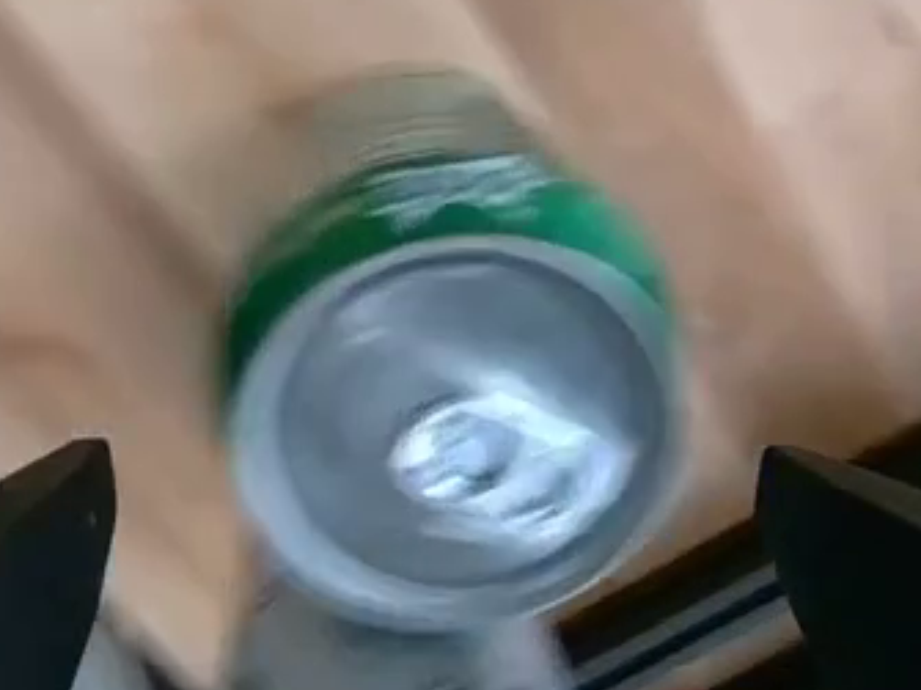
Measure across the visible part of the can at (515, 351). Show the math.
Physical span ≈ 5.4 cm
Endpoints: (226, 351), (672, 351)
Span in the image = 672 - 226 = 446 px
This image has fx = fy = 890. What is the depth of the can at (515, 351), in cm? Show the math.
Distance = focal length * physical span / span in the image = 890 * 5.4 / 446 = 10.8 cm
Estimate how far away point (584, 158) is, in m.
0.217
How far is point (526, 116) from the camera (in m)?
0.213
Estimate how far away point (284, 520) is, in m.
0.110
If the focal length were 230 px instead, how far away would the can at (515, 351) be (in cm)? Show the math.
Distance = focal length * physical span / span in the image = 230 * 5.4 / 446 = 2.8 cm
